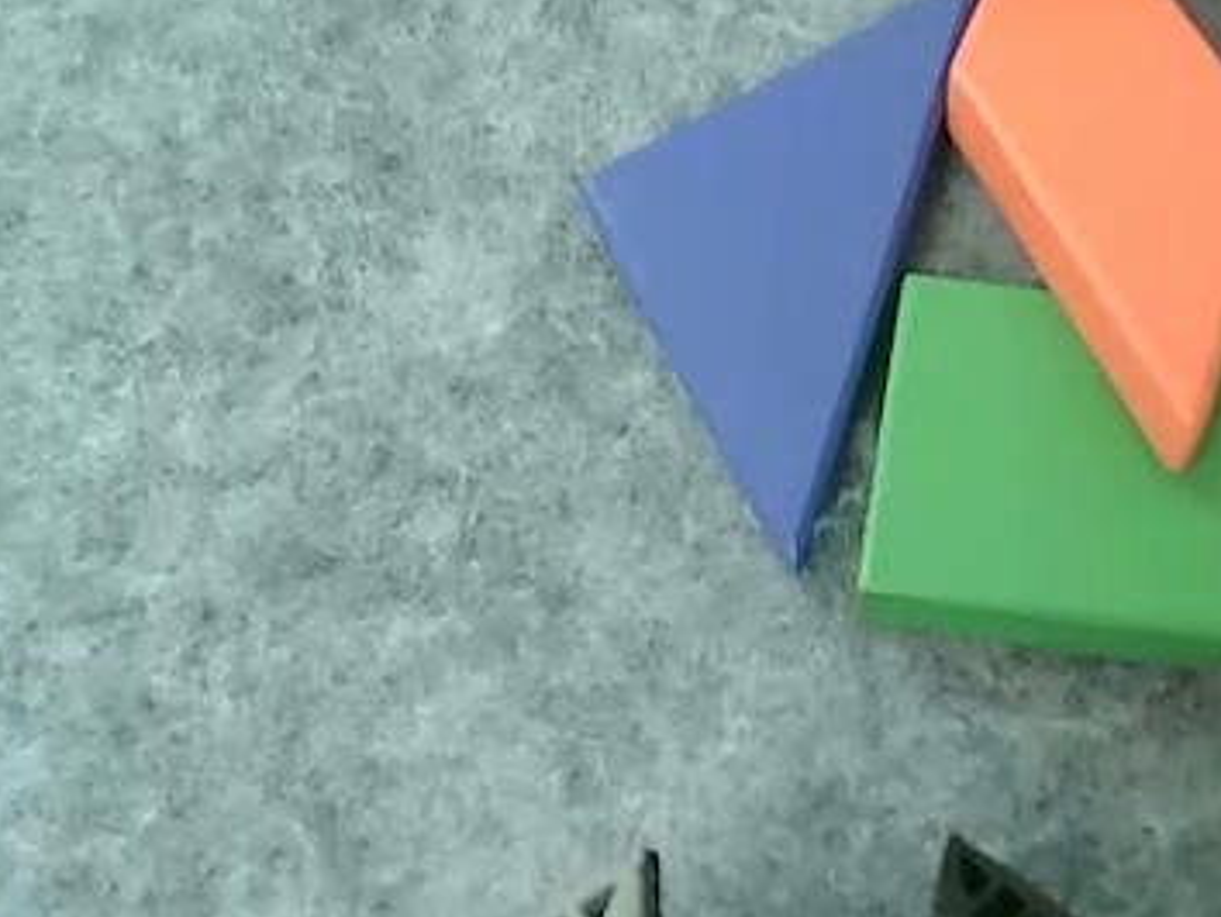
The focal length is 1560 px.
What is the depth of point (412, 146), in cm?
16.1
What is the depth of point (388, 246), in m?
0.159
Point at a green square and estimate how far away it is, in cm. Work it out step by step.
Location: (1064, 511)
Opposite edges: (1045, 651), (1087, 354)
Size in the image = √((1087 - 1045)² + (651 - 354)²) = 300 px
Real size ≈ 2.8 cm
Depth = focal length × real size / size in the image = 1560 × 2.8 / 300 = 14.6 cm
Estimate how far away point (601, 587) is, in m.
0.150
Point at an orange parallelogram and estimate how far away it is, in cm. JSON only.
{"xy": [1119, 160], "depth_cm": 14.6}
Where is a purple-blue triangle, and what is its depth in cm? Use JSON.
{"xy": [767, 239], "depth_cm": 15.0}
